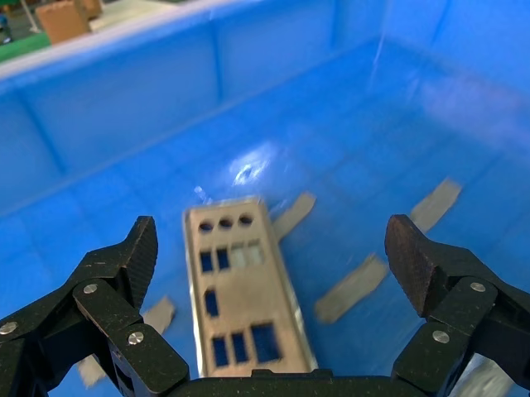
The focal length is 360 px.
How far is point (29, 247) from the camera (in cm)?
23.0
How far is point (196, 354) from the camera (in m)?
0.179
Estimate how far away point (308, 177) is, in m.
0.259
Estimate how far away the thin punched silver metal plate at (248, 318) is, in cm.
18.5
